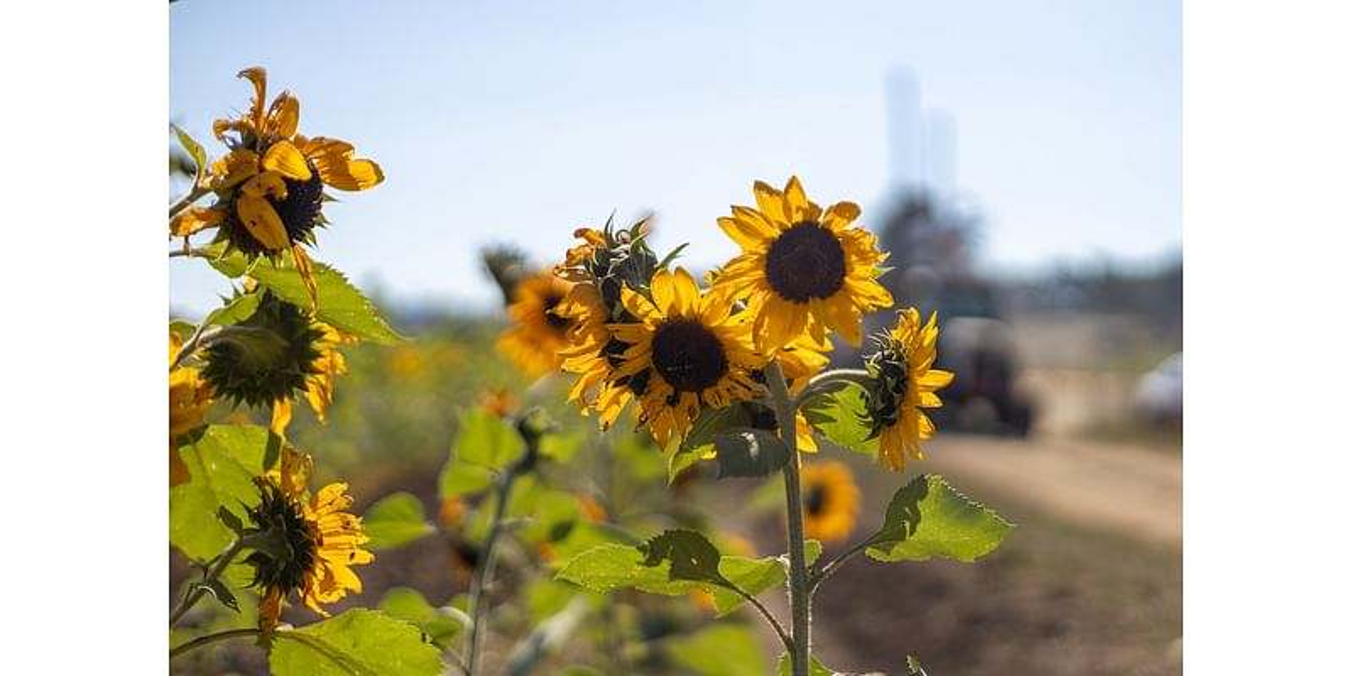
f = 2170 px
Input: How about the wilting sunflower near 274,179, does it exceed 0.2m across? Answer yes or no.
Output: No
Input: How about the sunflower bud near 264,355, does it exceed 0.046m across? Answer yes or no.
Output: Yes
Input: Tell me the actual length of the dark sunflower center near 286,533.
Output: 0.07m
